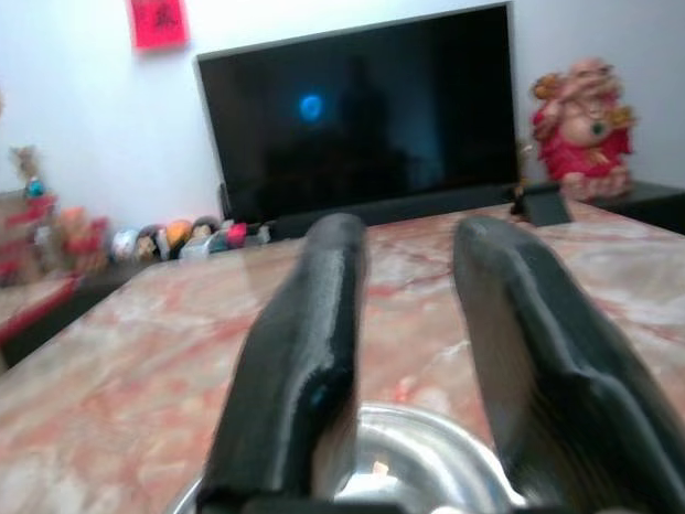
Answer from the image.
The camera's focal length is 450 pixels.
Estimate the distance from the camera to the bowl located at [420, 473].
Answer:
Estimated at 236 mm.
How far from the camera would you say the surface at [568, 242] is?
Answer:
Its depth is about 635 mm.
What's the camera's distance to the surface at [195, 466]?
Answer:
320 mm.
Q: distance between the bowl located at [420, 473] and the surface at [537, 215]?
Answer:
It's about 606 mm.
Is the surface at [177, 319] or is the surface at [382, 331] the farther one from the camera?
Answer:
I'd go with the surface at [177, 319].
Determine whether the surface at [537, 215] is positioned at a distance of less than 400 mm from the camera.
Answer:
No
